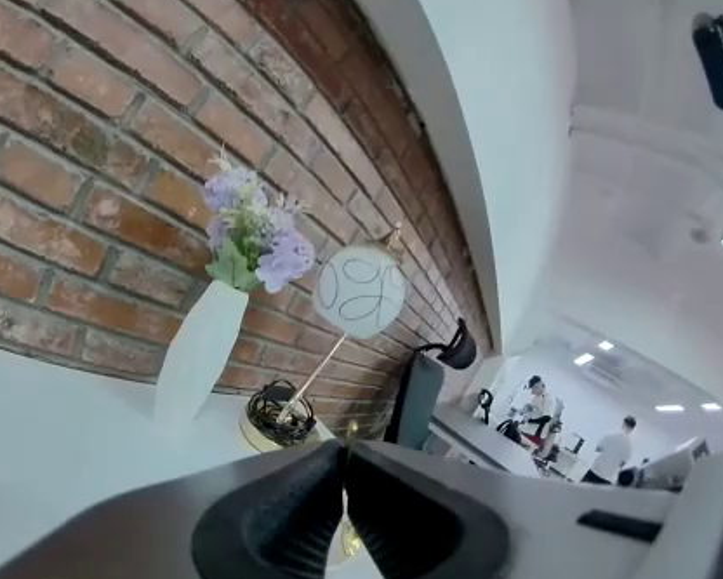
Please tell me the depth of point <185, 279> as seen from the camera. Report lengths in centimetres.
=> 33.2 cm.
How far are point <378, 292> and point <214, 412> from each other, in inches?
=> 13.1 in.
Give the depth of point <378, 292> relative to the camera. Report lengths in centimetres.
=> 33.2 cm.
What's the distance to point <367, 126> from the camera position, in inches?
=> 18.7 in.
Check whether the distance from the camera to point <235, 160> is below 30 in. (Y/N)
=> Y.
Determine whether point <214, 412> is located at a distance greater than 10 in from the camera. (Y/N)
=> Y.
